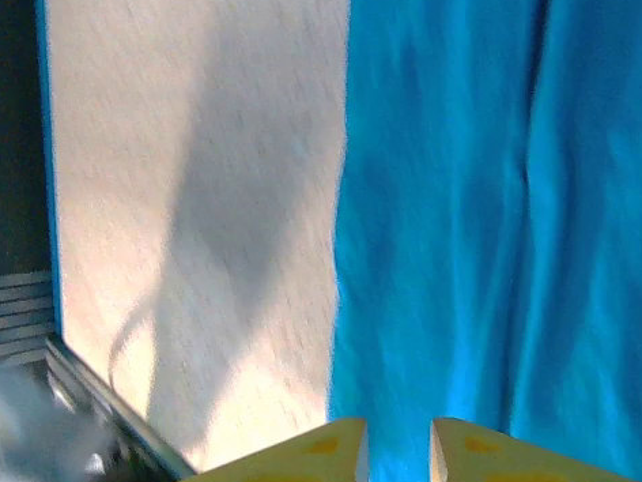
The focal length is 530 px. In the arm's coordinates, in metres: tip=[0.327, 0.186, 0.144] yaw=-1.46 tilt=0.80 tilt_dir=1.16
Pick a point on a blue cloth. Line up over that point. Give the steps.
Blue cloth: at (581, 258)
Spot straight below the gripper: (631, 319)
Offset right in the picture ≈ -0.021 m
Offset up in the picture ≈ 0.019 m
Picture right, in the arm's axes = (cos(yaw), sin(yaw)) = (cos(-1.46), sin(-1.46)) = (0.111, -0.994)
Picture up, in the arm's axes = (-sin(yaw), cos(yaw)) = (0.994, 0.111)
Move = offset right × picture right + offset up × picture up = -0.021 × (0.111, -0.994) + 0.019 × (0.994, 0.111) = (0.017, 0.023) m
Goal = tip + move = (0.327, 0.186) + (0.017, 0.023) = (0.344, 0.209) m
Distance to move = √(0.017² + 0.023²) = 0.029 m
Lined up already (within 0.02 m)? 0.029 ≥ 0.02, so no
